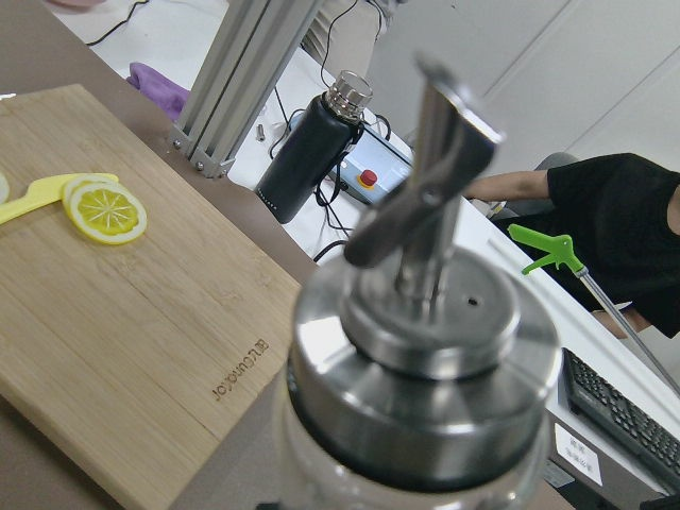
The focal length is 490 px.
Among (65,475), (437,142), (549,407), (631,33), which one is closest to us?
(437,142)

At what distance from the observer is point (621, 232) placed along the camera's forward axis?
133.0cm

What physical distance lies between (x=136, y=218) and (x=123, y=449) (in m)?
0.19

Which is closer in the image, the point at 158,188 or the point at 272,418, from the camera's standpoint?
the point at 272,418

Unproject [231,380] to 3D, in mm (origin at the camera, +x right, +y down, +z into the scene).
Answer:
(-83, 96, 370)

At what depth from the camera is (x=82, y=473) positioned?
29.4 centimetres

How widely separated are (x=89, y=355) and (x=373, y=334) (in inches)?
9.63

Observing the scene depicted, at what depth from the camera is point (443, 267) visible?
165mm

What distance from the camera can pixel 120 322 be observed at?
1.152 ft

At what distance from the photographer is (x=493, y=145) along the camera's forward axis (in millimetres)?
135

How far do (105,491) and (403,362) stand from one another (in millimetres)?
239

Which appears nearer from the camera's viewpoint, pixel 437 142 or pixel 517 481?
pixel 437 142

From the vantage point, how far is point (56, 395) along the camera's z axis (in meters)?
0.30

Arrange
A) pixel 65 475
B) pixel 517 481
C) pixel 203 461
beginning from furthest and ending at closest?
pixel 203 461
pixel 65 475
pixel 517 481

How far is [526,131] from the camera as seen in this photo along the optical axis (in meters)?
2.19

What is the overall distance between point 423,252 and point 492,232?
1011mm

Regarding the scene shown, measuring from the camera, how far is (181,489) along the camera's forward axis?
30.4 centimetres

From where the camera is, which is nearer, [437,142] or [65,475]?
[437,142]

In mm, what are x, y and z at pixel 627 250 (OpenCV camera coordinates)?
(777, -9, 1332)

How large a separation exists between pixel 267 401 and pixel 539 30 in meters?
2.10

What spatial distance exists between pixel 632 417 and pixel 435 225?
3.046 ft

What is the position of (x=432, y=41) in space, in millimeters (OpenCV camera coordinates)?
(407, -940, 2183)

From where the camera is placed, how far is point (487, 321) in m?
0.17
